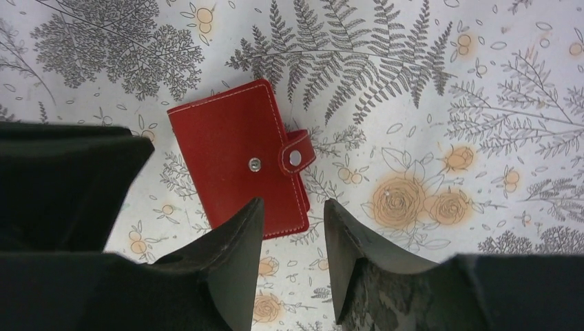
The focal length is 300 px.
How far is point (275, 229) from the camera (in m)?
0.21
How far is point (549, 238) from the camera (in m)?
0.24
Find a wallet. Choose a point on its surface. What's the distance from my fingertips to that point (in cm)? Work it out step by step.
Where the fingertips would meet: at (293, 205), depth ≈ 14.9 cm
Wallet: at (246, 158), depth ≈ 20.3 cm
Ahead = object depth - fingertip depth = 20.3 - 14.9 = 5.4 cm
Right of the fingertips ≈ -3.2 cm
Down from the fingertips ≈ -2.5 cm
Straight-line distance = √(ahead² + right² + down²) = √(5.4² + (-3.2)² + (-2.5)²) = 6.8 cm
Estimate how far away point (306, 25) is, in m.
0.20
